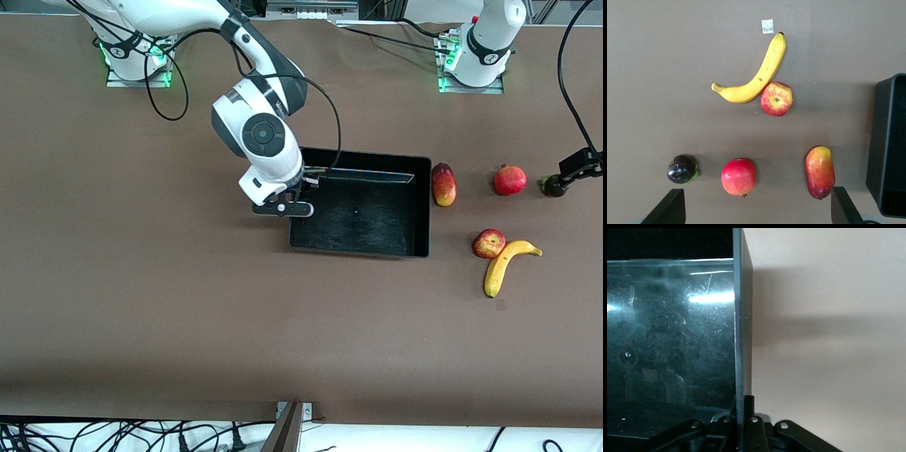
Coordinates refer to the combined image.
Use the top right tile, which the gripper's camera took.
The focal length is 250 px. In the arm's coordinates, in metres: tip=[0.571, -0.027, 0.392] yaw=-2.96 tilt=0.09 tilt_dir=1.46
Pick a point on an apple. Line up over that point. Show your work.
Apple: pixel (776, 98)
Going straight down, the gripper lands at: (774, 100)
Offset right in the image: about 0.003 m
Offset up in the image: about 0.005 m
Image right, in the arm's axes = (cos(yaw), sin(yaw)) = (cos(-2.96), sin(-2.96)) = (-0.984, -0.181)
Image up, in the arm's axes = (-sin(yaw), cos(yaw)) = (0.181, -0.984)
Move = offset right * image right + offset up * image up = 0.003 * (-0.984, -0.181) + 0.005 * (0.181, -0.984) = (-0.002, -0.005) m
New position = tip + move = (0.571, -0.027) + (-0.002, -0.005) = (0.569, -0.032) m
Distance to move = sqrt((-0.002)^2 + (-0.005)^2) = 0.005 m
Lined up before moving (within 0.02 m)? 0.005 < 0.02, so yes
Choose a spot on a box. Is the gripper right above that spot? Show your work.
Box: pixel (876, 142)
Going straight down, the gripper lands at: (774, 100)
Offset right in the image: about 0.209 m
Offset up in the image: about -0.093 m
Image right, in the arm's axes = (cos(yaw), sin(yaw)) = (cos(-2.96), sin(-2.96)) = (-0.984, -0.181)
Image up, in the arm's axes = (-sin(yaw), cos(yaw)) = (0.181, -0.984)
Move = offset right * image right + offset up * image up = 0.209 * (-0.984, -0.181) + (-0.093) * (0.181, -0.984) = (-0.222, 0.054) m
New position = tip + move = (0.571, -0.027) + (-0.222, 0.054) = (0.349, 0.027) m
Distance to move = sqrt((-0.222)^2 + 0.054^2) = 0.228 m
Lined up (within 0.02 m)? 0.228 >= 0.02, so no
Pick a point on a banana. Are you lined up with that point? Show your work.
Banana: pixel (756, 79)
Going straight down, the gripper lands at: (774, 100)
Offset right in the image: about -0.038 m
Offset up in the image: about 0.041 m
Image right, in the arm's axes = (cos(yaw), sin(yaw)) = (cos(-2.96), sin(-2.96)) = (-0.984, -0.181)
Image up, in the arm's axes = (-sin(yaw), cos(yaw)) = (0.181, -0.984)
Move = offset right * image right + offset up * image up = -0.038 * (-0.984, -0.181) + 0.041 * (0.181, -0.984) = (0.045, -0.033) m
New position = tip + move = (0.571, -0.027) + (0.045, -0.033) = (0.616, -0.060) m
Distance to move = sqrt(0.045^2 + (-0.033)^2) = 0.056 m
Lined up (within 0.02 m)? 0.056 >= 0.02, so no
